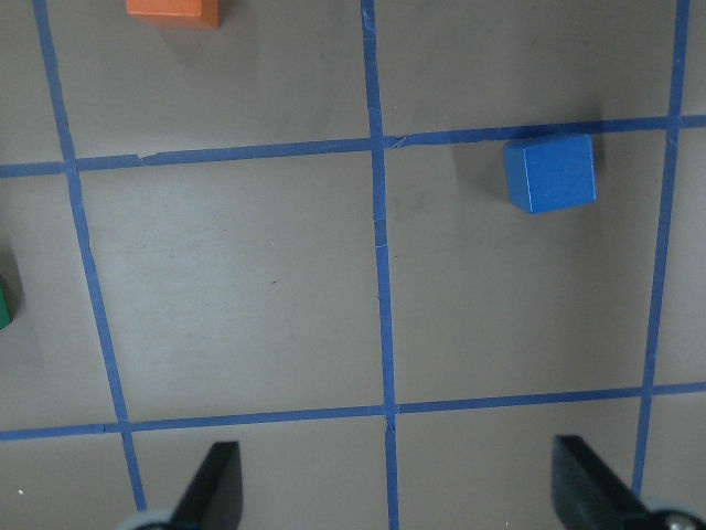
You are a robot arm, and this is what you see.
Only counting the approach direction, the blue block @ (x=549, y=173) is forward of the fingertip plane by 22 cm.
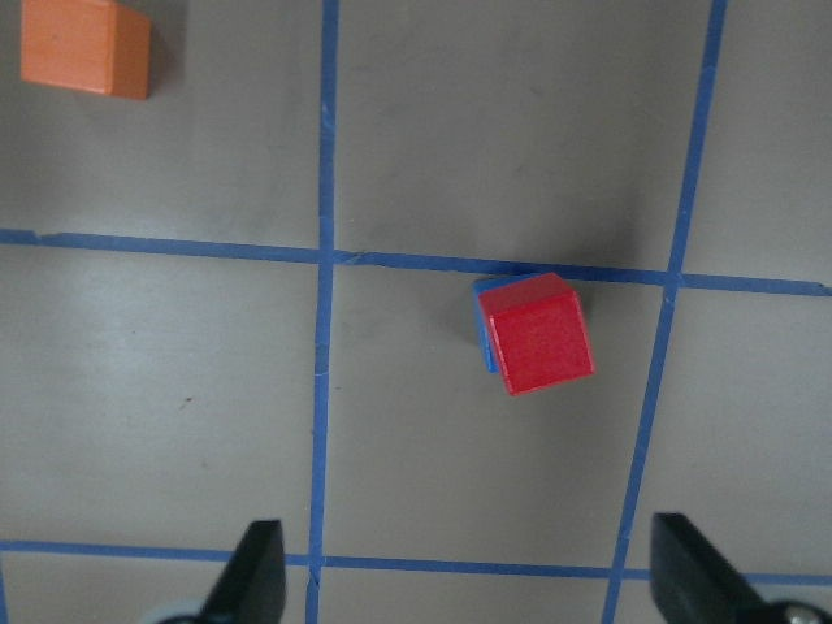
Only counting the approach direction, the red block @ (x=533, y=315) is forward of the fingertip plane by 16 cm.
